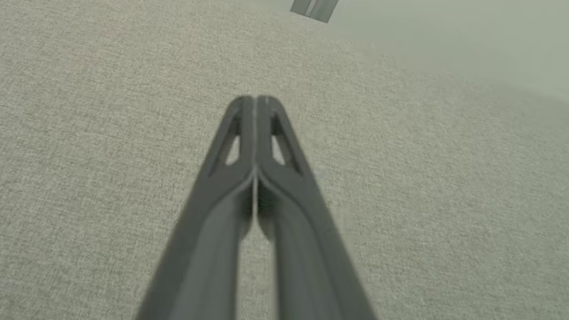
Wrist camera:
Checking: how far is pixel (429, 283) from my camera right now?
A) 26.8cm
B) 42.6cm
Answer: A) 26.8cm
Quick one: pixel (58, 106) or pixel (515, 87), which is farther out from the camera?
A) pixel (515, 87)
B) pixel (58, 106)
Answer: A) pixel (515, 87)
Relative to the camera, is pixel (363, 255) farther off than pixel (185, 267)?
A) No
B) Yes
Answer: B) Yes
